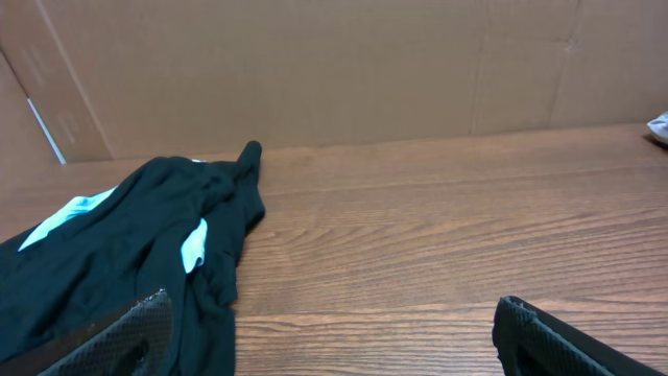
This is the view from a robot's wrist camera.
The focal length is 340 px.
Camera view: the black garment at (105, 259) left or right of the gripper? left
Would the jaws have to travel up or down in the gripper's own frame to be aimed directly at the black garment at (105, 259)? down
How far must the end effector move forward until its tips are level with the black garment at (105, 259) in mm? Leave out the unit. 184
